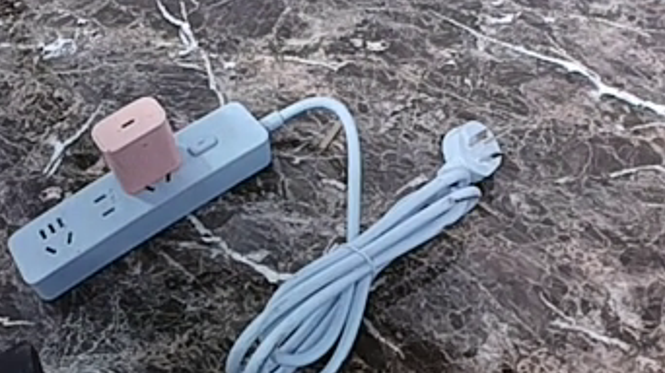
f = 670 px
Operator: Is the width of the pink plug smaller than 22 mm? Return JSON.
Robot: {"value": false}
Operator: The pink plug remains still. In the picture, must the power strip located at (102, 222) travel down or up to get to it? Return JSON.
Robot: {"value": "up"}
